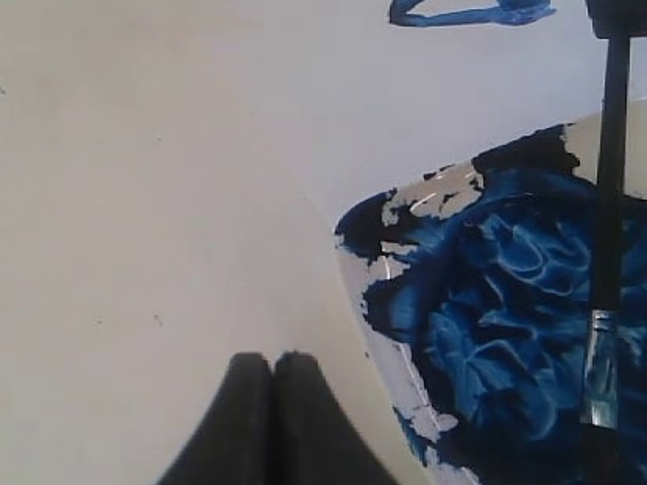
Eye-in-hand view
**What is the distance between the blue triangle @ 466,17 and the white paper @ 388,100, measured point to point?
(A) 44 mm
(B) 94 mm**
(B) 94 mm

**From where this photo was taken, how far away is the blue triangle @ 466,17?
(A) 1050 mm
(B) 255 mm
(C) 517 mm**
(C) 517 mm

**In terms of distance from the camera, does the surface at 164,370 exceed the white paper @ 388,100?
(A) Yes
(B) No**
(B) No

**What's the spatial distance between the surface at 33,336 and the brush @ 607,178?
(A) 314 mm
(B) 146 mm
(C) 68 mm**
(A) 314 mm

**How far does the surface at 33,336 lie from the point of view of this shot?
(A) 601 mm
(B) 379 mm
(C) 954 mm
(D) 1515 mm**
(B) 379 mm

